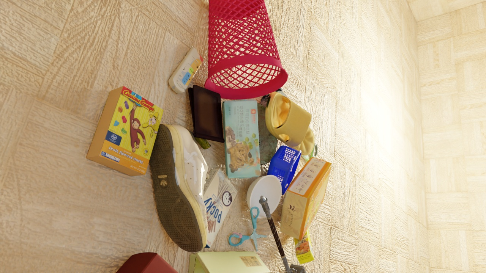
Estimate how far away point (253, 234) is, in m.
0.826
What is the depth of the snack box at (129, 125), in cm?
59.6
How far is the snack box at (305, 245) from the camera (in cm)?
94.4
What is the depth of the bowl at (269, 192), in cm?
86.5
